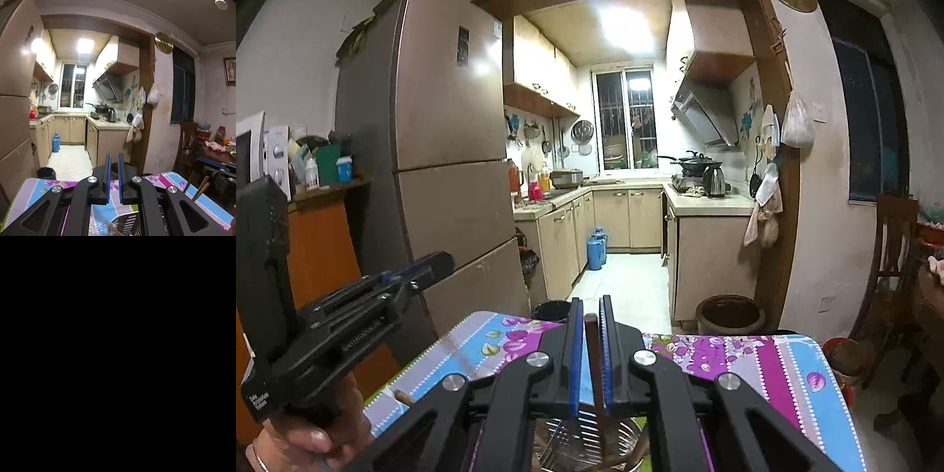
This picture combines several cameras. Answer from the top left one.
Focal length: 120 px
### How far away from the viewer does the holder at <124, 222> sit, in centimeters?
Roughly 16.4 cm.

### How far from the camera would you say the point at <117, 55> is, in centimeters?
About 146.5 cm.

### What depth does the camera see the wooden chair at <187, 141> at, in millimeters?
Close to 1702 mm.

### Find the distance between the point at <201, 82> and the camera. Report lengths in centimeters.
184.0 cm or so.

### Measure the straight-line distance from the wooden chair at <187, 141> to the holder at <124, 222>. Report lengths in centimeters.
Around 194.0 cm.

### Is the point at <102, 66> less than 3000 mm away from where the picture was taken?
Yep.

